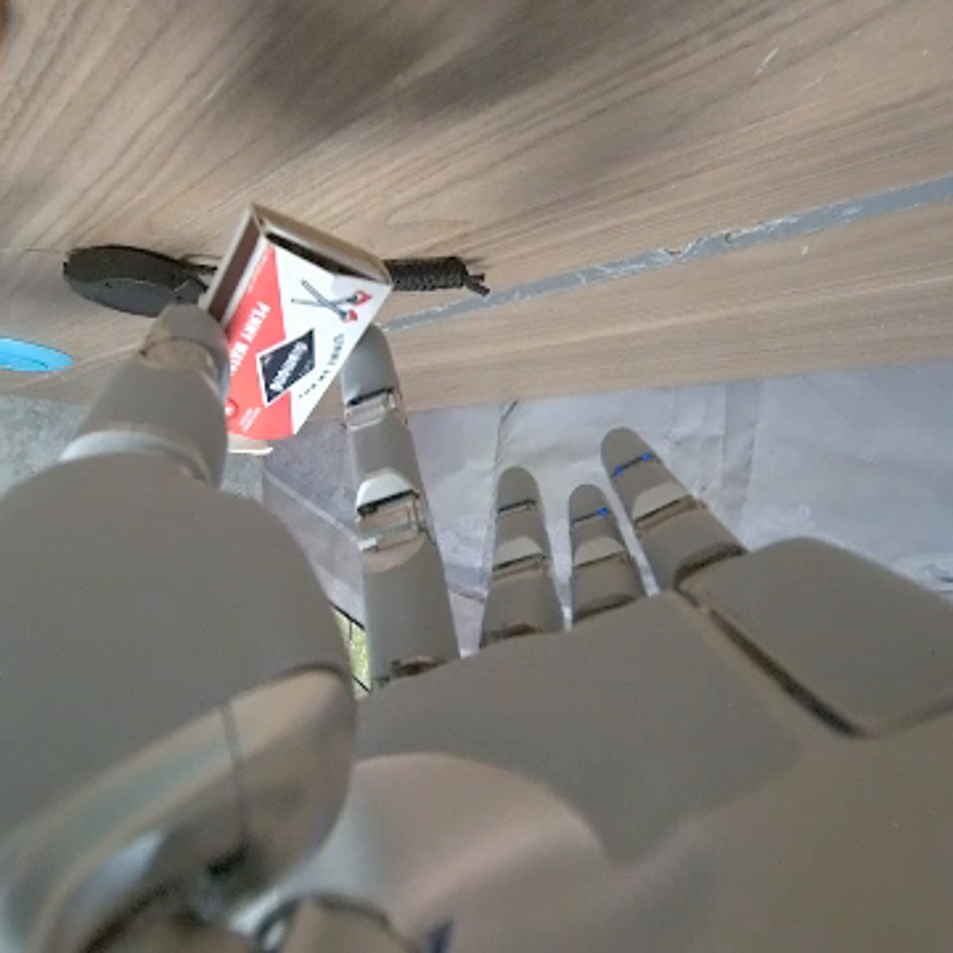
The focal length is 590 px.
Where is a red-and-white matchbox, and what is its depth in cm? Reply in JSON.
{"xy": [289, 334], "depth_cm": 13.6}
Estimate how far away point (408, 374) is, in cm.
54.4
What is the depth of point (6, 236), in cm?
30.3
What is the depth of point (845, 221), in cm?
24.0
